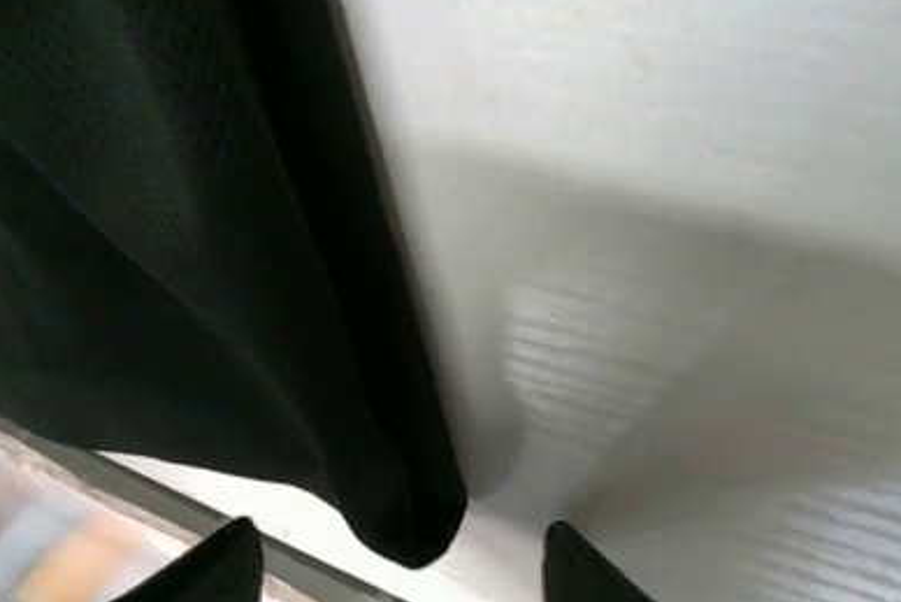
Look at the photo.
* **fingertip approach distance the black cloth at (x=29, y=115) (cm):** 1.9
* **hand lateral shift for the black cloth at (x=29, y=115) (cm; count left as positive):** 4.5
